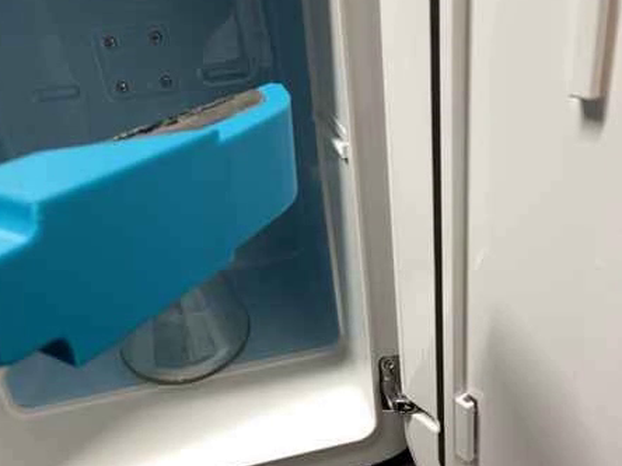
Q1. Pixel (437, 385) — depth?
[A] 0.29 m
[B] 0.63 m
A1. A

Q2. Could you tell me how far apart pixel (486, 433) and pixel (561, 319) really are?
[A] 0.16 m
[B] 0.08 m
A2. B

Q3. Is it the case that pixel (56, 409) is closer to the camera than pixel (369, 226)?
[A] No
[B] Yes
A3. A

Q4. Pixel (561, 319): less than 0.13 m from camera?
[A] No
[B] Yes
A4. A

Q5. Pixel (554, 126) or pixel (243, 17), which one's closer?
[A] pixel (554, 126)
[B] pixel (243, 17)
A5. A

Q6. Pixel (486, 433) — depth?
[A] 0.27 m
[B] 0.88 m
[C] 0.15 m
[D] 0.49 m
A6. A

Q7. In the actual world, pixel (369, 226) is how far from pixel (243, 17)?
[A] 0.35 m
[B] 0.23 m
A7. B

